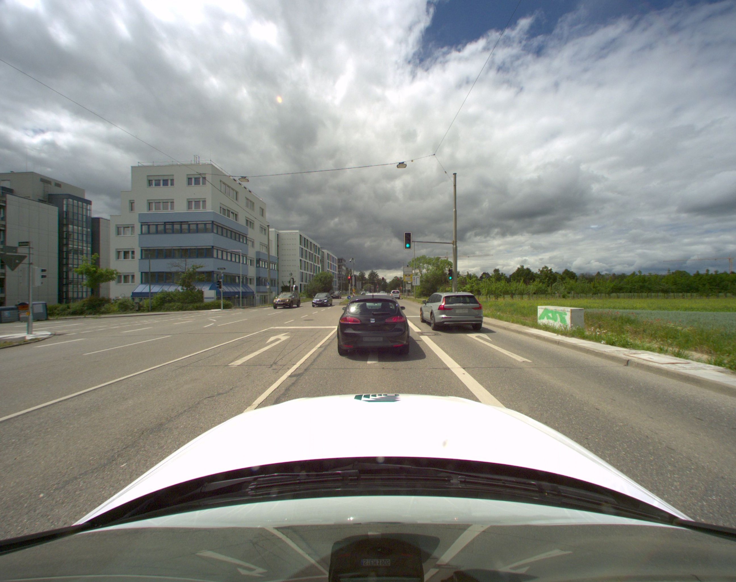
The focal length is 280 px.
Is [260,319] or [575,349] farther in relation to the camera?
[260,319]

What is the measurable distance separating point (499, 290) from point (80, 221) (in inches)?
3182

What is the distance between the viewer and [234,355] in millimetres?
6780

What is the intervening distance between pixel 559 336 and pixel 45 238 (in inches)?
2779

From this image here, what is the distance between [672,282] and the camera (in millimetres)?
56027

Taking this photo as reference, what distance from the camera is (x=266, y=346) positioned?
7.93 meters

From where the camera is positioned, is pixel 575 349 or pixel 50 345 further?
pixel 50 345

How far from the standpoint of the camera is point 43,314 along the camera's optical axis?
92.9 ft

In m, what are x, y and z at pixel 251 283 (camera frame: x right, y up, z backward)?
(-24.52, 1.21, -55.30)

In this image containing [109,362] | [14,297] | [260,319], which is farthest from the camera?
[14,297]

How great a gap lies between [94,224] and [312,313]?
6204 cm

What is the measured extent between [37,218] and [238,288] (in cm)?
3339

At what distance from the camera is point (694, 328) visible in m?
12.3

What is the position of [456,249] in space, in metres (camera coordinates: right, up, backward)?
(6.66, 3.19, -22.03)

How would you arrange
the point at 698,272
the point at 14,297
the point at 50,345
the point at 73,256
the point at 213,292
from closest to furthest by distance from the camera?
the point at 50,345
the point at 213,292
the point at 14,297
the point at 73,256
the point at 698,272

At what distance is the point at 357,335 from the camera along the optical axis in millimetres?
6206

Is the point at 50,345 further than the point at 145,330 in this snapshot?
No

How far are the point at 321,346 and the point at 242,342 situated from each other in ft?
9.24

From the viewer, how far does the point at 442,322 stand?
997cm

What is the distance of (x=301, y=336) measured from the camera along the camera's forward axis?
30.7ft

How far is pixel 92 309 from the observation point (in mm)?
31133

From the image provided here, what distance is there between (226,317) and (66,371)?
43.2 ft

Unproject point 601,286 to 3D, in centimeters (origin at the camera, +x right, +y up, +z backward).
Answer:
(4772, 59, -5757)
